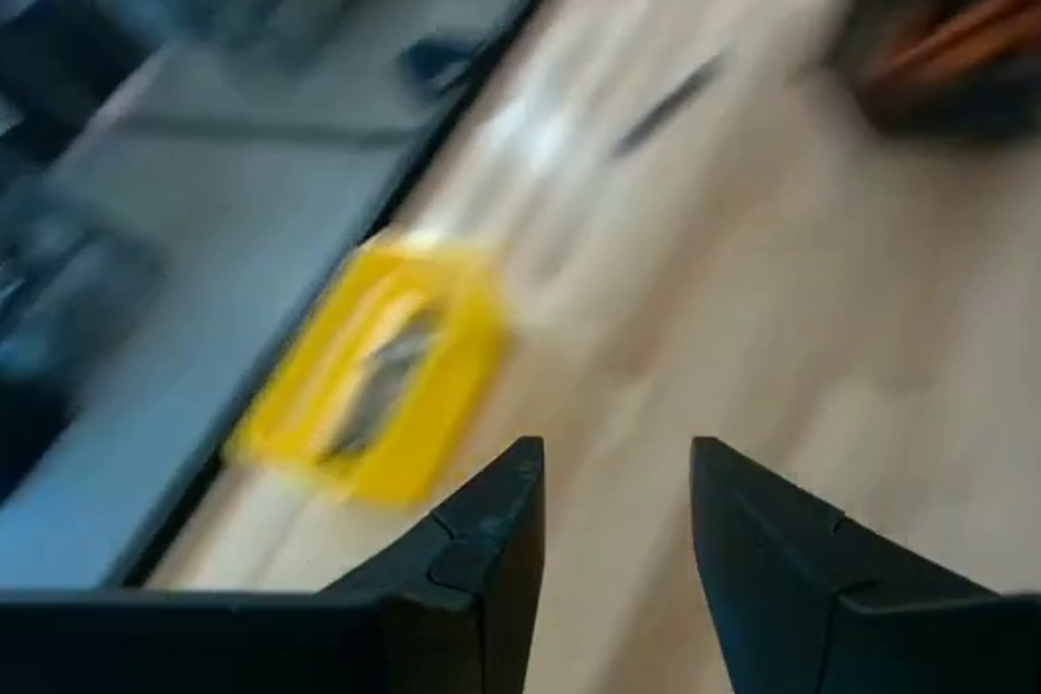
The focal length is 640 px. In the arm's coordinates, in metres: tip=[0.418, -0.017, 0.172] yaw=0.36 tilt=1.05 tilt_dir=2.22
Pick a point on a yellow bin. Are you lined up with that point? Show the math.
Yellow bin: at (362, 405)
Spot straight below the gripper: (802, 660)
Offset right in the image: about -0.232 m
Offset up in the image: about 0.164 m
Image right, in the arm's axes = (cos(yaw), sin(yaw)) = (cos(0.36), sin(0.36)) = (0.936, 0.352)
Image up, in the arm's axes = (-sin(yaw), cos(yaw)) = (-0.352, 0.936)
Move = offset right * image right + offset up * image up = -0.232 * (0.936, 0.352) + 0.164 * (-0.352, 0.936) = (-0.275, 0.072) m
Goal = tip + move = (0.418, -0.017) + (-0.275, 0.072) = (0.143, 0.055) m
Length of the move = sqrt((-0.275)^2 + 0.072^2) = 0.284 m
Lined up (within 0.02 m)? 0.284 >= 0.02, so no
